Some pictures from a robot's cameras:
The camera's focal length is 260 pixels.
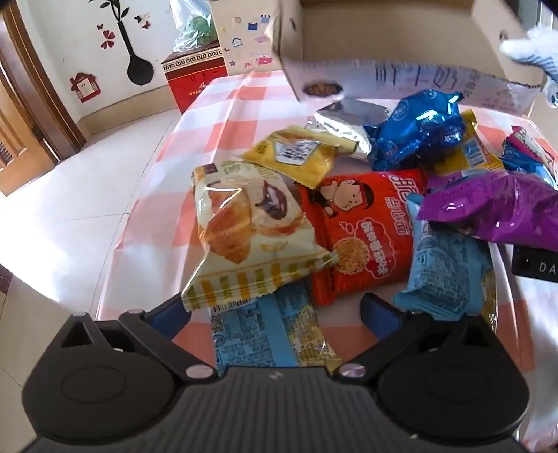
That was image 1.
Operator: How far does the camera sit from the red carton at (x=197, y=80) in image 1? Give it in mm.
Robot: About 574 mm
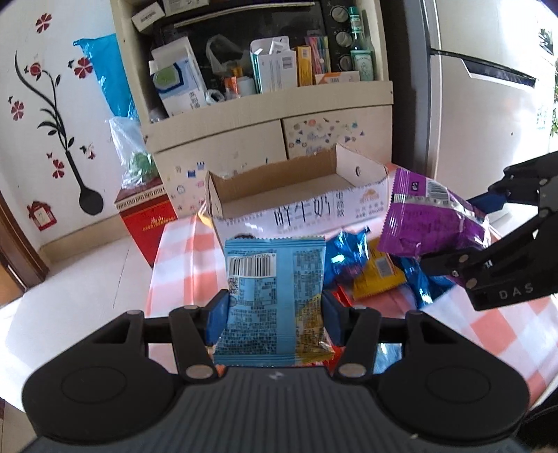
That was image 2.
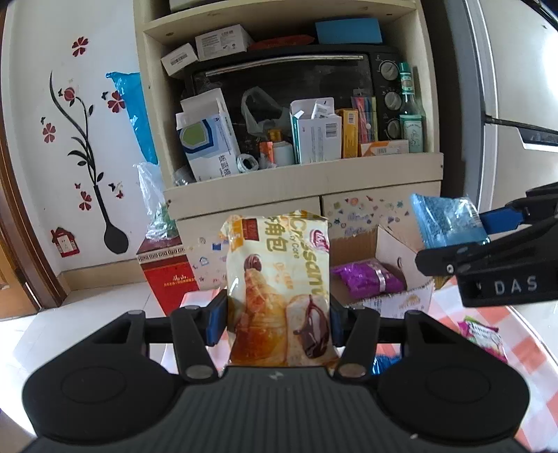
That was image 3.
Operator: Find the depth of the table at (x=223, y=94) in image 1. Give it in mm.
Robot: About 335 mm
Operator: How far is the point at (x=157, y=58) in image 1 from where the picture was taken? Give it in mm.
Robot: About 752 mm
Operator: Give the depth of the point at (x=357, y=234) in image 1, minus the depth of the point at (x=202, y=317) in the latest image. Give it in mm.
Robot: 44 mm
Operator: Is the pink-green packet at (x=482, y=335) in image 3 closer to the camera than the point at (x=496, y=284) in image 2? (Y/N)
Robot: N
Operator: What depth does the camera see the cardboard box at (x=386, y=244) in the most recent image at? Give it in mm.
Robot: About 446 mm
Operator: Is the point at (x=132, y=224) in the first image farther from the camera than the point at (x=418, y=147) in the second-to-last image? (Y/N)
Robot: N
